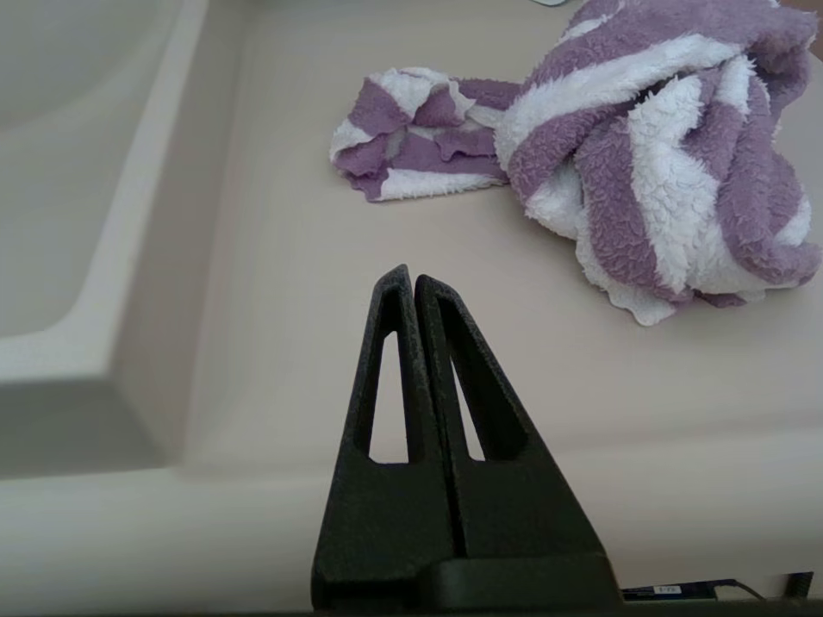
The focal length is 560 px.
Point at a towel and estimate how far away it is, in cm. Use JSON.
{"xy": [633, 146], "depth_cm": 19.9}
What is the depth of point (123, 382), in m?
0.17
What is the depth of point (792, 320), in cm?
22.6
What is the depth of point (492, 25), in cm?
38.8
